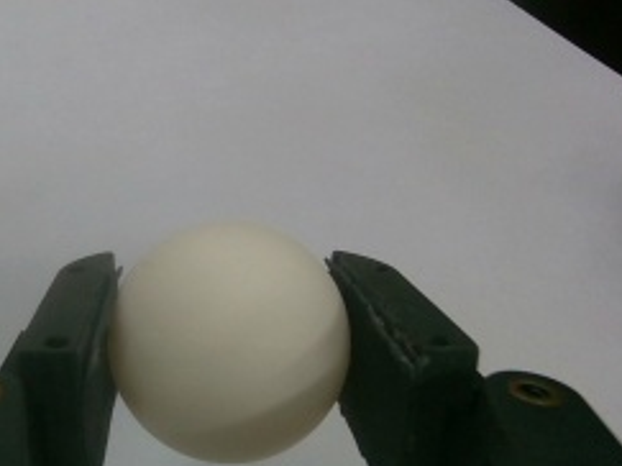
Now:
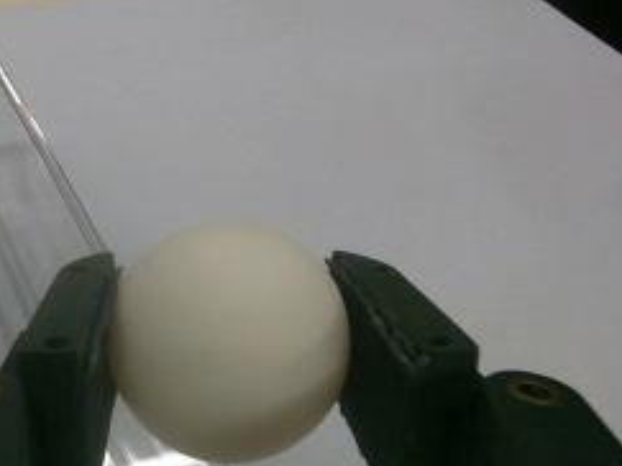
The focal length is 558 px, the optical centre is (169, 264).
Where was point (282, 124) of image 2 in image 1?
[201, 114]
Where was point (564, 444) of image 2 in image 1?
on the gripper
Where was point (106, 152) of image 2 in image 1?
[2, 154]
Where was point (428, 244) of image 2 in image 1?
[355, 237]
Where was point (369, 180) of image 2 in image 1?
[293, 171]
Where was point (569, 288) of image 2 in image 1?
[500, 275]
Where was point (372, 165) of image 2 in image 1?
[296, 154]
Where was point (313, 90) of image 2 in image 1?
[235, 77]
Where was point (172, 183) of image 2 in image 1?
[76, 185]
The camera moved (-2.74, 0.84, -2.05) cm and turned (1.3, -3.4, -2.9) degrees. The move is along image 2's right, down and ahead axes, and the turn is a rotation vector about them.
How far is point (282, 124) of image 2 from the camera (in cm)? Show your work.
Match in image 1: (201, 114)
Lens distortion: small
With the camera's turn undone = (201, 114) rotated by (-1.3, 3.4, 2.9) degrees = (241, 129)
Shift in x = 241 - 282 = -41 px
Pixels from centre = 241 - 169 = 72 px
Depth = (focal length × move right - pixels from centre × move ahead) / shift = (558 × (-2.74) - 72 × (-2.05)) / (-41) = (-1528.92 - (-147.6)) / (-41) = -1381.32 / (-41) = 33.7 cm
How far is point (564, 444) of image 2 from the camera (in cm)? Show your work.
Match in image 1: it moves with the camera, so can't triangulate
Depth ≈ 5.7 cm
